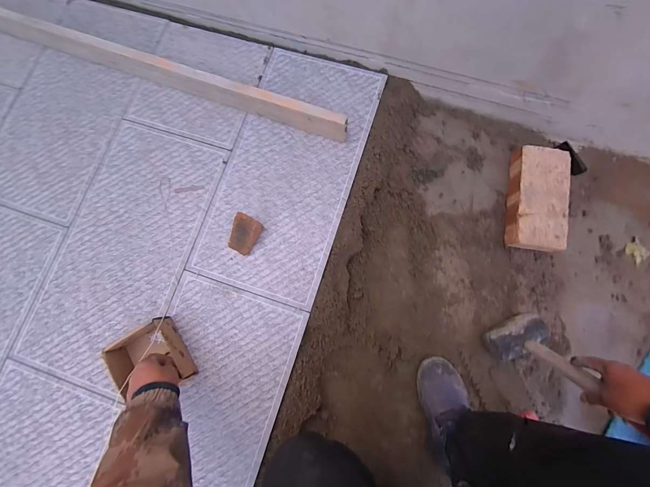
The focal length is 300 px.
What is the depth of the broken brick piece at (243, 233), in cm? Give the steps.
Edge pixels: (252, 217), (234, 250)
True size ≈ 8.2 cm
Size in the image = sqrt((252 - 234)^2 + (250 - 217)^2) = 38 px
Depth = focal length * true size / size in the image = 300 * 8.2 / 38 = 64.7 cm
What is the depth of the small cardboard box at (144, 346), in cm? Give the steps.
Edge pixels: (111, 378), (184, 341)
True size ≈ 16.2 cm
Size in the image = sqrt((184 - 111)^2 + (378 - 341)^2) = 82 px
Depth = focal length * true size / size in the image = 300 * 16.2 / 82 = 59.3 cm
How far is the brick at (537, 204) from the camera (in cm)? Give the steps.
Edge pixels: (541, 146), (535, 250)
True size ≈ 25.4 cm
Size in the image = sqrt((541 - 535)^2 + (250 - 146)^2) = 104 px
Depth = focal length * true size / size in the image = 300 * 25.4 / 104 = 73.3 cm
